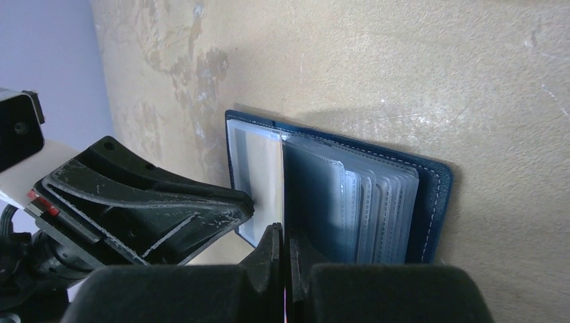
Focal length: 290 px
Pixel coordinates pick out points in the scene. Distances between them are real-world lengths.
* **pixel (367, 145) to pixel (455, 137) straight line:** 1.4 inches
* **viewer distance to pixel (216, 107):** 9.5 inches
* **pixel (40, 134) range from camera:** 7.9 inches
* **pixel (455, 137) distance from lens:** 4.0 inches
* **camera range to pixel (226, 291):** 1.3 inches
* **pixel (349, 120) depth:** 5.4 inches
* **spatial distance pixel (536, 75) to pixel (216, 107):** 8.2 inches
